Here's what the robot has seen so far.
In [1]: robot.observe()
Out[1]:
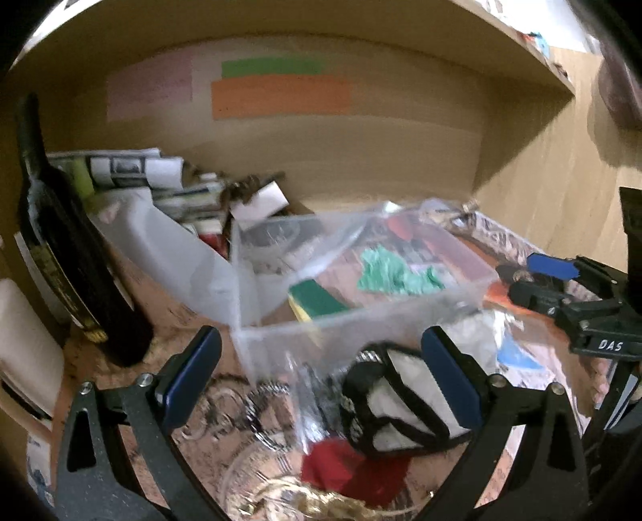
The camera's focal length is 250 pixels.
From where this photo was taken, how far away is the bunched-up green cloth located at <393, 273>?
0.277 meters
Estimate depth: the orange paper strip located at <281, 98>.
0.291 meters
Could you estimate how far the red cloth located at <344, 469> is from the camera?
0.118 meters
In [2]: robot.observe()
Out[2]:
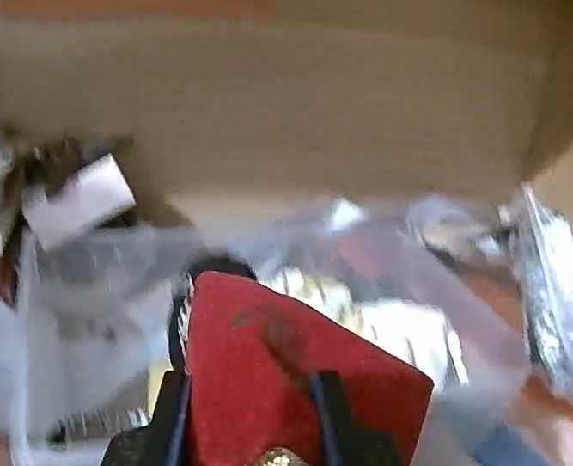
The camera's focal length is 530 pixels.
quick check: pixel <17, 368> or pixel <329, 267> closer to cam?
pixel <17, 368>
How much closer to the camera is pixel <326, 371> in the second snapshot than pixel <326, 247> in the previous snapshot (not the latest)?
0.222 meters
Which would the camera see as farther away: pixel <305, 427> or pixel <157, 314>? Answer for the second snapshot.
pixel <157, 314>
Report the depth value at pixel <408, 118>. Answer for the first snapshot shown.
0.350 meters
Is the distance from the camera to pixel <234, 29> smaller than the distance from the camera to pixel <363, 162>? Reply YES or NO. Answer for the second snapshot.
YES
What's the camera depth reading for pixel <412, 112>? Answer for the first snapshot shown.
0.343 meters
